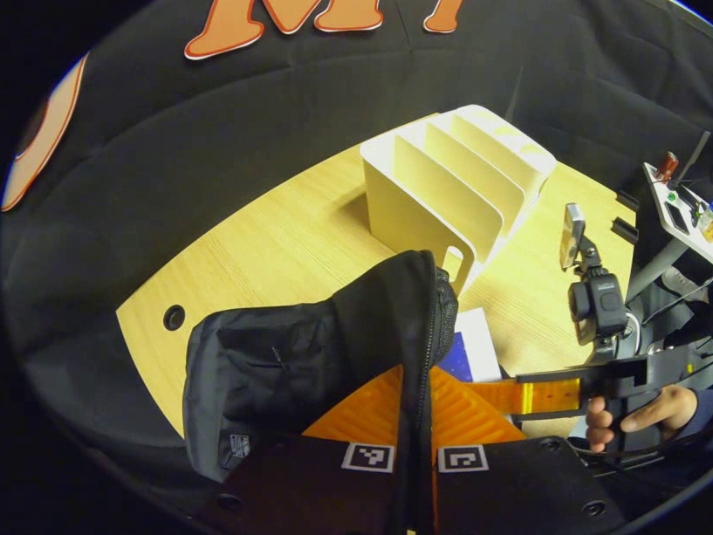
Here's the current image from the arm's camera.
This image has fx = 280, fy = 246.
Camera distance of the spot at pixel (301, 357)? About 33.8 centimetres.
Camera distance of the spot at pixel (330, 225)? About 54.6 centimetres.
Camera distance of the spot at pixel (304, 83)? About 41.5 centimetres.
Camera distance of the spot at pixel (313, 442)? About 7.2 centimetres.
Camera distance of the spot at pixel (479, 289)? About 43.2 centimetres.
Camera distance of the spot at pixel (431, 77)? About 57.0 centimetres.
